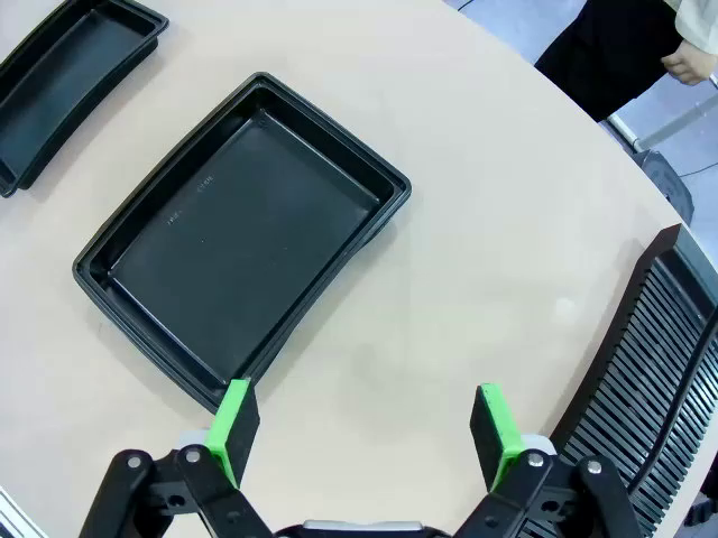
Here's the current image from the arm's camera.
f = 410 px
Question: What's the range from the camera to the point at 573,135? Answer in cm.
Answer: Around 32.2 cm

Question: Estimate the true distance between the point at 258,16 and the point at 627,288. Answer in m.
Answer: Around 0.406 m

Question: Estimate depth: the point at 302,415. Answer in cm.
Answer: Around 25.0 cm

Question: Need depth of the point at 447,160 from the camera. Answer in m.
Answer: Around 0.294 m

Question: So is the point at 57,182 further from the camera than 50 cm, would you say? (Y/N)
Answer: N

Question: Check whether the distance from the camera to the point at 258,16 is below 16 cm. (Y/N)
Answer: N

